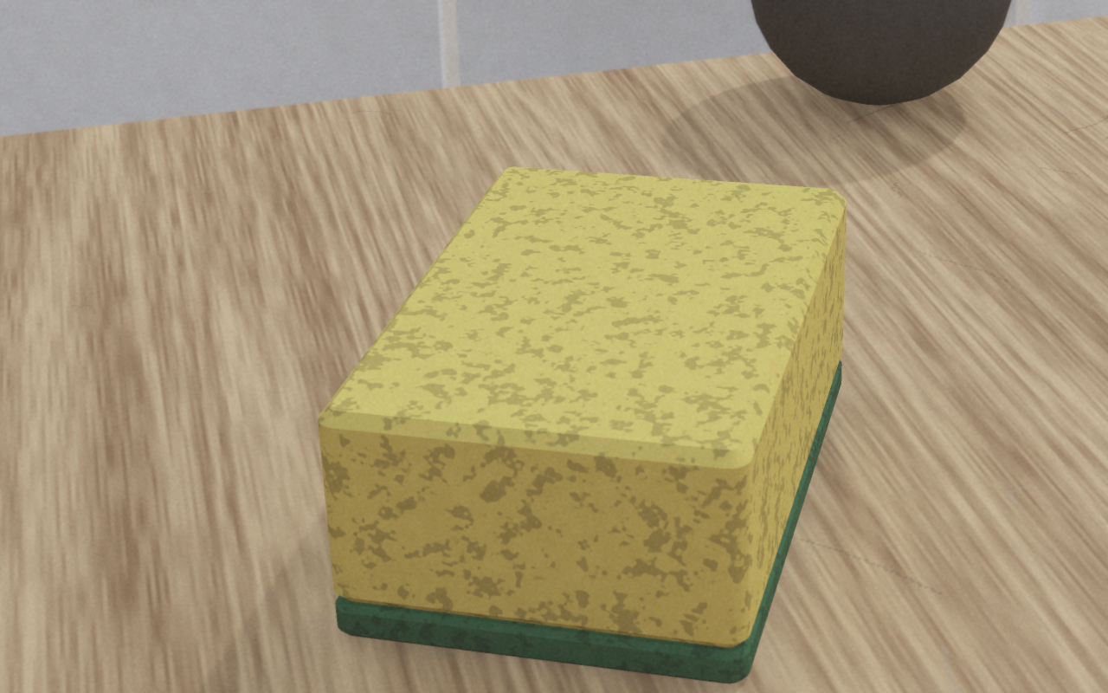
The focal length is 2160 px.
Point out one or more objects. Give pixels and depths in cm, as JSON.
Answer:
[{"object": "sponge", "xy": [592, 424], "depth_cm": 32.3}]

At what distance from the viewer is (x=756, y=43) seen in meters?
2.860

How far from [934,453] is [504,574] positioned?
0.324ft

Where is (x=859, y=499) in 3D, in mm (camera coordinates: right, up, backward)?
(54, -27, -379)

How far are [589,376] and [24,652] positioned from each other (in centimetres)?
10.1

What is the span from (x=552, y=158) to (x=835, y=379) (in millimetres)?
140

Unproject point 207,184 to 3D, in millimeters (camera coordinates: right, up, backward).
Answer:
(-83, 39, -520)

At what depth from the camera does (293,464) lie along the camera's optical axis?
15.63 inches

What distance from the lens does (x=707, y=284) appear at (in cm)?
36.5

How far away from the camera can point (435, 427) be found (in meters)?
0.325

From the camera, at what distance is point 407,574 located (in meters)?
0.337

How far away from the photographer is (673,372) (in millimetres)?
337

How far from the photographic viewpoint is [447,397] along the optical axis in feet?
1.089

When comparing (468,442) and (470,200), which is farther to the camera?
(470,200)

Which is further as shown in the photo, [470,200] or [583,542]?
[470,200]

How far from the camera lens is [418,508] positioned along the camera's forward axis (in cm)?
33.1

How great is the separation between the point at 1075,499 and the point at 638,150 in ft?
0.605
